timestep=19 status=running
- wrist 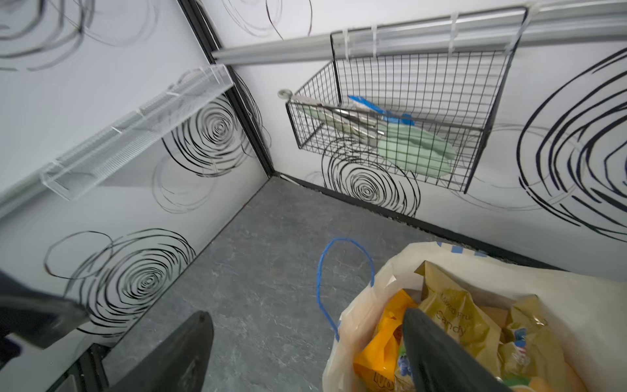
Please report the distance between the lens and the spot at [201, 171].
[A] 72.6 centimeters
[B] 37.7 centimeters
[A]
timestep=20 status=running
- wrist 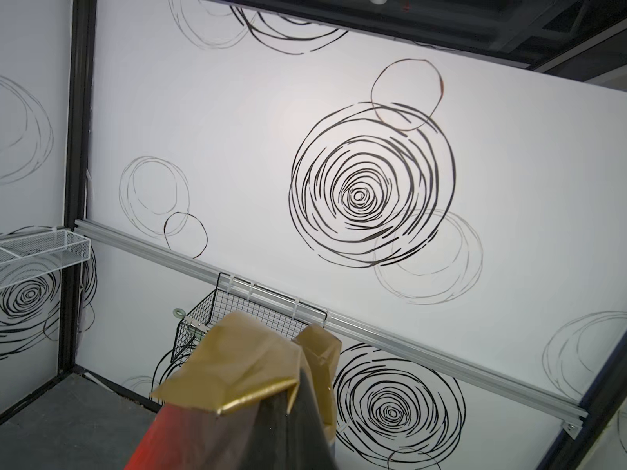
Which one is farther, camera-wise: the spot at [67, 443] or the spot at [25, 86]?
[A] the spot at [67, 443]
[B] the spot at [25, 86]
[A]
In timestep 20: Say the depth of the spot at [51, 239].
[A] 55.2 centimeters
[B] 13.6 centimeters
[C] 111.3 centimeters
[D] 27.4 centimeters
[A]
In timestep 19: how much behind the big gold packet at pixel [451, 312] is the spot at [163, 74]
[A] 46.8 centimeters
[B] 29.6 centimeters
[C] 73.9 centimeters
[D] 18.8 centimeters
[B]
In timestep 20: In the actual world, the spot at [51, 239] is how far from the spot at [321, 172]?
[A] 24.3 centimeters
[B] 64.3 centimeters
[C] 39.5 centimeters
[B]
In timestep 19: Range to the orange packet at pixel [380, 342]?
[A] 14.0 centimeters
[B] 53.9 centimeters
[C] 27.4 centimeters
[C]
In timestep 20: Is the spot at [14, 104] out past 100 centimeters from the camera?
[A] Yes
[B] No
[B]
